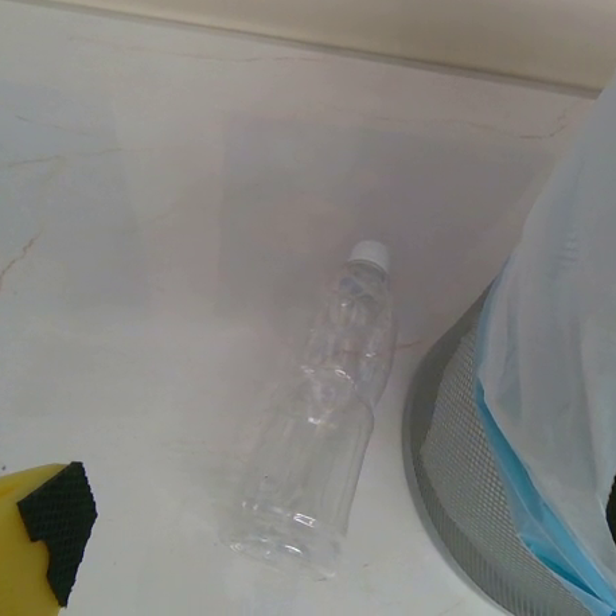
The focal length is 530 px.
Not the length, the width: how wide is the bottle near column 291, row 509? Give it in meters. 0.063 meters.
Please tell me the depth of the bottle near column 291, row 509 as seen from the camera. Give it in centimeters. 25.3 centimeters.
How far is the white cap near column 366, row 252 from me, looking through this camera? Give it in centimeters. 36.0 centimeters.
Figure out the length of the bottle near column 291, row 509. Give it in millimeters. 207 millimeters.
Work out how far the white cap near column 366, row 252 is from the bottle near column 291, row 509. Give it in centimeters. 17.4 centimeters.
